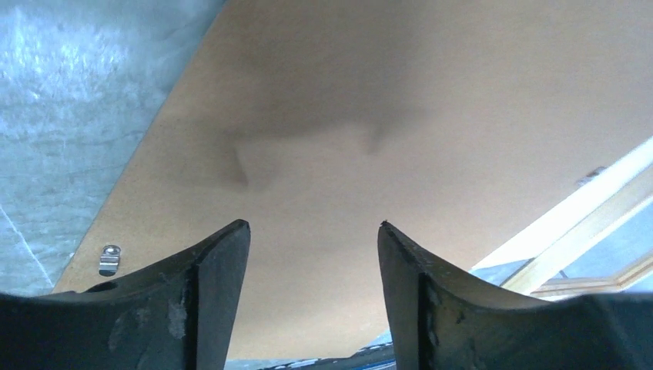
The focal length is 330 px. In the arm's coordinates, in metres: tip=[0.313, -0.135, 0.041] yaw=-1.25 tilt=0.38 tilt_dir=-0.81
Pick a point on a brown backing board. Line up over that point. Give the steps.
Brown backing board: at (423, 113)
Where the gripper would land: (293, 182)
Gap right in the picture ≈ 0.069 m
Gap up in the picture ≈ 0.029 m
Picture right, in the arm's axes = (cos(yaw), sin(yaw)) = (cos(-1.25), sin(-1.25)) = (0.315, -0.949)
Picture up, in the arm's axes = (-sin(yaw), cos(yaw)) = (0.949, 0.315)
Move = gap right × picture right + gap up × picture up = 0.069 × (0.315, -0.949) + 0.029 × (0.949, 0.315) = (0.049, -0.056) m
Goal = tip + move = (0.313, -0.135) + (0.049, -0.056) = (0.362, -0.191) m
Distance to move = √(0.049² + (-0.056)²) = 0.074 m
Lined up before the move (within 0.02 m)? 0.074 ≥ 0.02, so no
